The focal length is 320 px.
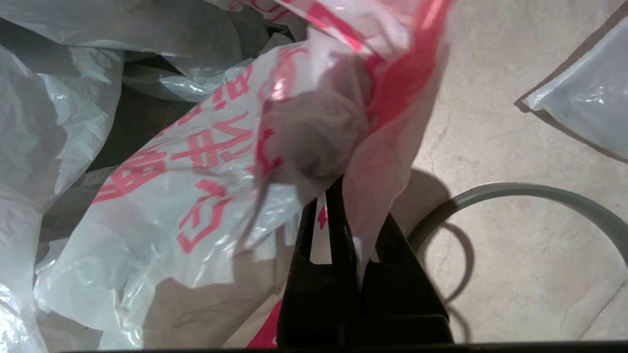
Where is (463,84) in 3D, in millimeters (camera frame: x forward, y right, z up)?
(347, 163, 103)

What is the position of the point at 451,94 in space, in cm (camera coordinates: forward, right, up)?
(35.0, 15.1, 9.2)

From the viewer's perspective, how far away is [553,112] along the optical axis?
11.93 inches

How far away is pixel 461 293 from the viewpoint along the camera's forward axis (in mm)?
354

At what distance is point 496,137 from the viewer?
1.123 feet

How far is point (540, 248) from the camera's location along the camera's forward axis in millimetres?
337

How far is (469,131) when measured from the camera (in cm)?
34.7

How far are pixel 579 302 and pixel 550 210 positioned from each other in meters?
0.102

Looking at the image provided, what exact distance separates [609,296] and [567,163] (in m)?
0.144

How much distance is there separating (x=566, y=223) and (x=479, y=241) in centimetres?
8.8

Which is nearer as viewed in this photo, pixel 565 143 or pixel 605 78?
pixel 605 78

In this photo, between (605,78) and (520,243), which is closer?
(605,78)

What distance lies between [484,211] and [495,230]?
2.4 centimetres

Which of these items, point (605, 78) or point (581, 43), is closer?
point (605, 78)

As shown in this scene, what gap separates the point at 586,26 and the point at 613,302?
28.5cm

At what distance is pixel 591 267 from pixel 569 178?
96 millimetres

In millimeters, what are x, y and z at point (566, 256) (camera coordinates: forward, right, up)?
(332, 266, -83)

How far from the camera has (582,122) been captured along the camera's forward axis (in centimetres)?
29.5

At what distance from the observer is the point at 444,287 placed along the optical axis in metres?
0.357

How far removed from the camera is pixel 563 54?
32.8 centimetres

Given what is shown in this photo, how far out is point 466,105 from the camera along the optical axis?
0.347m
